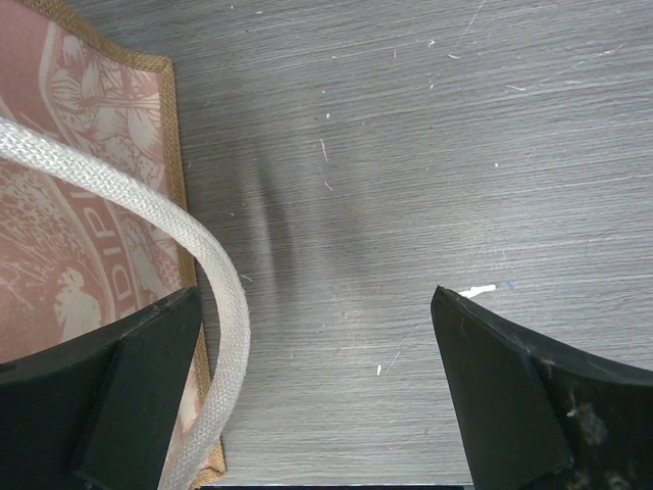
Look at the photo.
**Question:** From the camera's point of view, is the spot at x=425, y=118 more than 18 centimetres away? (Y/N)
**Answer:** Y

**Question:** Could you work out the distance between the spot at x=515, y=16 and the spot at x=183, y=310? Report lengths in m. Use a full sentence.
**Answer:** The spot at x=515, y=16 and the spot at x=183, y=310 are 0.284 metres apart.

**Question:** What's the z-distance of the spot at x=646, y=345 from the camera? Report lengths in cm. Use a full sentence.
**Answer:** Measured from the camera, the spot at x=646, y=345 is 27.8 centimetres away.

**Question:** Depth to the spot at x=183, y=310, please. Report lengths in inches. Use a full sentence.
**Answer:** The distance between the lens and the spot at x=183, y=310 is 5.2 inches.

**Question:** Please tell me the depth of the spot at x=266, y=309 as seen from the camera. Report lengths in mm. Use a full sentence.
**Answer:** The spot at x=266, y=309 appears at a camera distance of 315 millimetres.

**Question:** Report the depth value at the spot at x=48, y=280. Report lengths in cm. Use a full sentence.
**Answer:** Seen from the camera, the spot at x=48, y=280 lies at a depth of 13.8 centimetres.

